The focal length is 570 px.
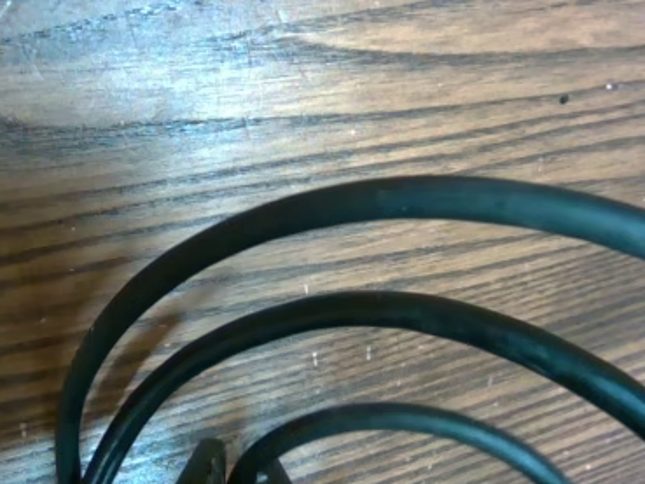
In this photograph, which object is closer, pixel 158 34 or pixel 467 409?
pixel 158 34

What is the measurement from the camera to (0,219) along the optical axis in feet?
0.299

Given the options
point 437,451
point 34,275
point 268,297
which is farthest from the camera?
point 437,451

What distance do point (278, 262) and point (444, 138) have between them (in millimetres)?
46

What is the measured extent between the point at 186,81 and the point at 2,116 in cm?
3.2

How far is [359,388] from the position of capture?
127 millimetres

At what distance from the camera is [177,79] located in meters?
0.102

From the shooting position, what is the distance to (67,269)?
0.097 meters

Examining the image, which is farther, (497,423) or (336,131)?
(497,423)

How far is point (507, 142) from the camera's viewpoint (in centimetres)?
13.6

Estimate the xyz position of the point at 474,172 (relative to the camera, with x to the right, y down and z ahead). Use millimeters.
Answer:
(33, -15, 133)

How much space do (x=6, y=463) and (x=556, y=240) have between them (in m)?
0.131

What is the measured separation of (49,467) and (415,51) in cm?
11.0

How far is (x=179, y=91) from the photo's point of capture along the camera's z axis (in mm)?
102

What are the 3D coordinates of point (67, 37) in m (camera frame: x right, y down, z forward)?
(-0.043, -0.035, 0.093)

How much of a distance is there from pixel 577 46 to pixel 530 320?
0.213ft

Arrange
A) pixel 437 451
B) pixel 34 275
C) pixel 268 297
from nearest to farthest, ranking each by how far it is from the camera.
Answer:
pixel 34 275
pixel 268 297
pixel 437 451

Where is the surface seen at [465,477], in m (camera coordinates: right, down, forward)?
(0.035, 0.058, 0.143)

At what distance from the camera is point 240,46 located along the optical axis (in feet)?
0.350

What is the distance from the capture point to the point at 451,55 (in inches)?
5.00

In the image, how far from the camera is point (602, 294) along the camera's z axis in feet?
0.508

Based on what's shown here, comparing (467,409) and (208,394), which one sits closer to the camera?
(208,394)

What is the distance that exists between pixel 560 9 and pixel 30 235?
0.124 metres
